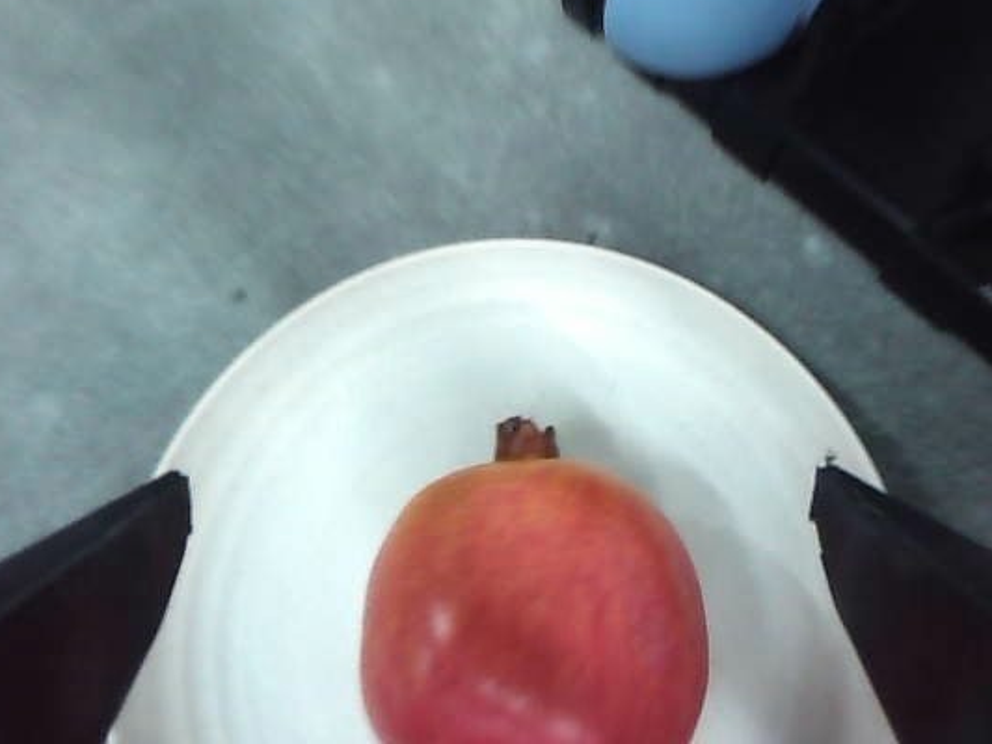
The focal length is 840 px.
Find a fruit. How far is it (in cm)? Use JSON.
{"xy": [536, 614], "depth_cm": 15.1}
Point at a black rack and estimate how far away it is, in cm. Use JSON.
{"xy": [918, 116], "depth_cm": 24.6}
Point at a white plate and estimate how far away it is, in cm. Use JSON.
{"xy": [376, 391], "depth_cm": 25.5}
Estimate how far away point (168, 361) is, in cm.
27.7
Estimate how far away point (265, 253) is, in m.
0.287
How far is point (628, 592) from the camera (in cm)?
15.6
